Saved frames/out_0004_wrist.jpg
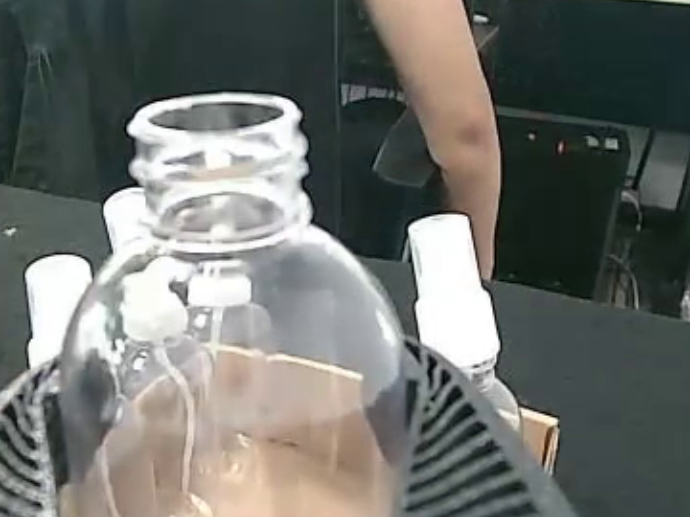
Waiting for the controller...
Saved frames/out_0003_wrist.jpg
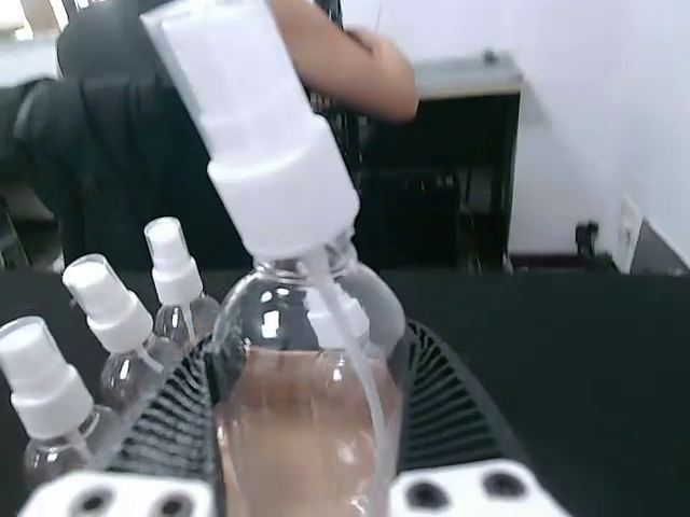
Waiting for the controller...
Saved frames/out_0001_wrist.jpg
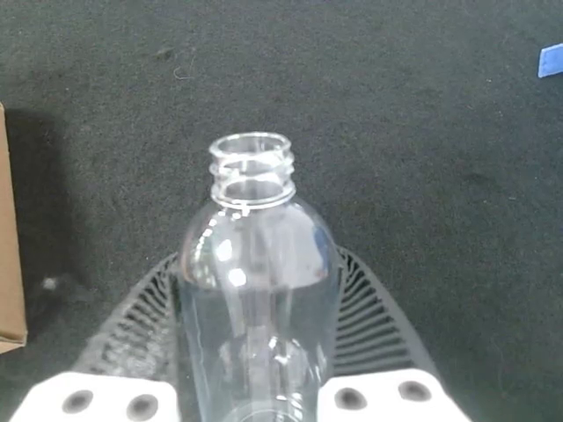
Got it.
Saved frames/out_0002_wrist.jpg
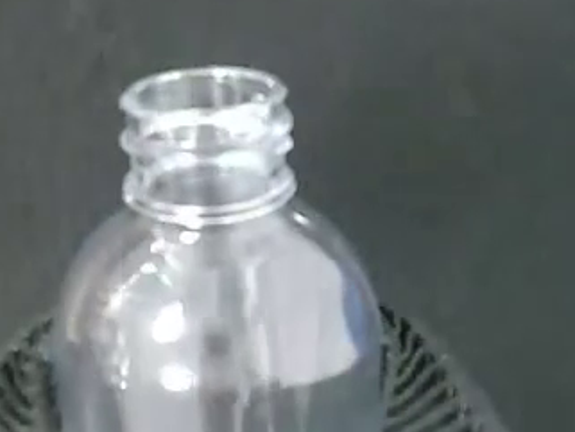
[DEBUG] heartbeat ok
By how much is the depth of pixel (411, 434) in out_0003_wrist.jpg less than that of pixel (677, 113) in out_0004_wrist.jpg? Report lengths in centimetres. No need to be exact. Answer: 167 cm
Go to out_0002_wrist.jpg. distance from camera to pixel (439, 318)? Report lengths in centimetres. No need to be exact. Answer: Approx. 23 cm
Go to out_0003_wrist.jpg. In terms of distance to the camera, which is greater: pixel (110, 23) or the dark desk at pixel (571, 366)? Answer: Pixel (110, 23)
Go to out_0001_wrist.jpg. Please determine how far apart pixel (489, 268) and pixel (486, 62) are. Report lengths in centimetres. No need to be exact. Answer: Approx. 14 cm
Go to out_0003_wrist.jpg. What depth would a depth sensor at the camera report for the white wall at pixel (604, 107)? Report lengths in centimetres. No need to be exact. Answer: Approx. 146 cm
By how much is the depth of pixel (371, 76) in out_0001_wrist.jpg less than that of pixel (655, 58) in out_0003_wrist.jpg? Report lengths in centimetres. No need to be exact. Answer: 85 cm
